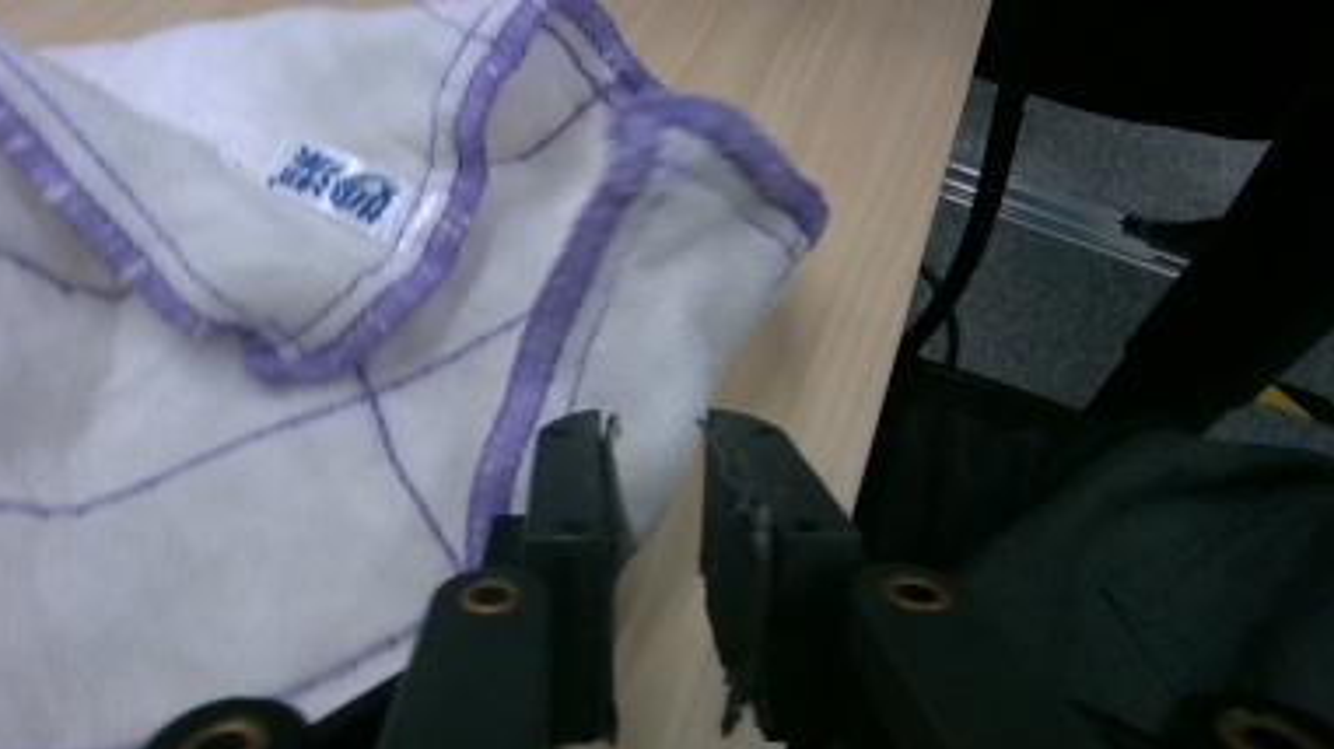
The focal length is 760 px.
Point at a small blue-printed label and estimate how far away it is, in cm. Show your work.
Pixel: (320, 173)
Opposite edges: (282, 157), (399, 212)
Apparent span = √((399 − 282)² + (212 − 157)²) = 129 px
Physical span ≈ 2.7 cm
Depth = focal length × physical span / apparent span = 760 × 2.7 / 129 = 15.9 cm
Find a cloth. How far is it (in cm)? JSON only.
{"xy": [267, 253], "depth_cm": 14.0}
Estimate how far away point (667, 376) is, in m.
0.122
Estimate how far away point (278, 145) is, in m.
0.155
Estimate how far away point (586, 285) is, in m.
0.147
